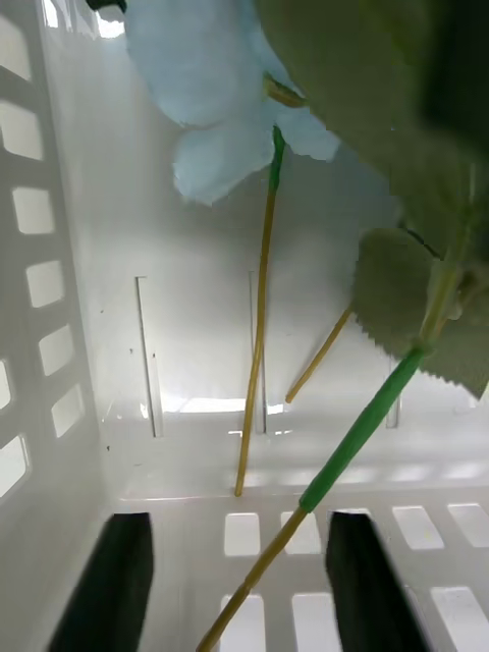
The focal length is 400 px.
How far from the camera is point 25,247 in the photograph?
13.8 cm

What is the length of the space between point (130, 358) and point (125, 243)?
0.050 metres

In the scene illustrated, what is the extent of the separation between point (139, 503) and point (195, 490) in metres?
0.027

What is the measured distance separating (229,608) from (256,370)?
0.297ft

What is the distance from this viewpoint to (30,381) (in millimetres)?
135

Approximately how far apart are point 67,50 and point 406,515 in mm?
234

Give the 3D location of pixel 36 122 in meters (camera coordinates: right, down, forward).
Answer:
(-0.072, -0.071, 0.138)

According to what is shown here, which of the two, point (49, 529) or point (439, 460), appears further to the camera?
point (439, 460)

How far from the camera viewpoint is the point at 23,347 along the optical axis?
0.133 m

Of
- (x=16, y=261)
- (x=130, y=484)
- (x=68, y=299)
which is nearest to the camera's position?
(x=16, y=261)

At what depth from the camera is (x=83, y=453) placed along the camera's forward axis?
0.556 ft

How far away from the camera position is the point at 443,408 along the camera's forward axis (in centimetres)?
18.5

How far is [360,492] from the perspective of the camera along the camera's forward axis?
0.625 feet

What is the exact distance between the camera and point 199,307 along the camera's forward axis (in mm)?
171

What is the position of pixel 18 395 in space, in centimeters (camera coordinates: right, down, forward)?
(-7.2, 2.3, 12.9)

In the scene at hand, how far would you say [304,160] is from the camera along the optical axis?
15.6cm

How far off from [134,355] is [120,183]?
0.071 m

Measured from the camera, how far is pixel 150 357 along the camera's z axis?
0.177 meters

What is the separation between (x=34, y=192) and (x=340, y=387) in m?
0.147

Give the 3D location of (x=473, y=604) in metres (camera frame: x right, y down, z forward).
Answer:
(0.082, 0.100, 0.141)

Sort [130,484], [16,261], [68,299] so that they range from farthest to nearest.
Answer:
[130,484] > [68,299] > [16,261]

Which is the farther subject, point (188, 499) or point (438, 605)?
point (188, 499)
